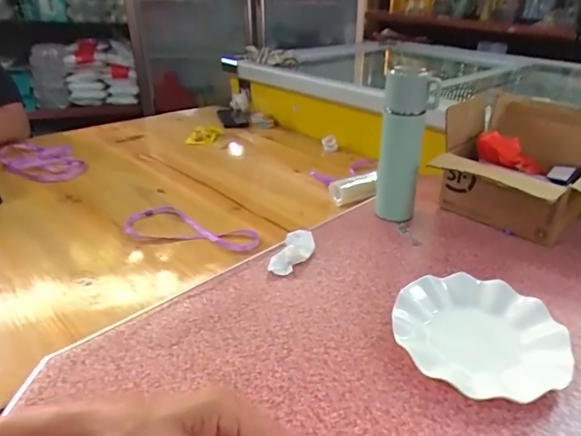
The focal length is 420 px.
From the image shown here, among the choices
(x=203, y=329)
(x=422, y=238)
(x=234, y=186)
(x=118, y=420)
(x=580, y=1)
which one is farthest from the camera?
(x=580, y=1)

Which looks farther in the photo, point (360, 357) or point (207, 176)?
point (207, 176)

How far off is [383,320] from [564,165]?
1.418 feet

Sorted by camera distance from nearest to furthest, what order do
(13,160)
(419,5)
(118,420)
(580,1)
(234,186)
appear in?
(118,420) < (234,186) < (13,160) < (580,1) < (419,5)

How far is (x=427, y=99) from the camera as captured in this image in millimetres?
590

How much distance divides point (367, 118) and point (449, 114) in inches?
18.45

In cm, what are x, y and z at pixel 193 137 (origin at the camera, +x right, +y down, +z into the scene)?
(-24.7, -20.6, 112.0)

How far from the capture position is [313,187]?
2.888 feet

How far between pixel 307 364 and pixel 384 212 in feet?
1.06

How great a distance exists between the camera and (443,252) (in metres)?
0.61

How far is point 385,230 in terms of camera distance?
0.67m

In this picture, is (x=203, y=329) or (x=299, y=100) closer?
(x=203, y=329)

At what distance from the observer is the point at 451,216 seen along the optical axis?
2.306ft

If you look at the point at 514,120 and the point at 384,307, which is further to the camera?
the point at 514,120

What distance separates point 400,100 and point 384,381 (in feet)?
1.23

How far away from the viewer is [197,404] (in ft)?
0.94

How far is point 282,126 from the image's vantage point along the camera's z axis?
3.953ft

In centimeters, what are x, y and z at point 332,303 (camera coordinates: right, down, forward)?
(5.4, 10.8, 53.2)

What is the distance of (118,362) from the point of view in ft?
1.53

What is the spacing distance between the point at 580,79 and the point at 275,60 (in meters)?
1.20

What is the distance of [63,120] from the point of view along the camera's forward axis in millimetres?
2350

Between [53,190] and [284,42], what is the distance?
1.12 m

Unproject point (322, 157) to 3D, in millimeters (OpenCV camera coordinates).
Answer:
(81, -152, 1063)
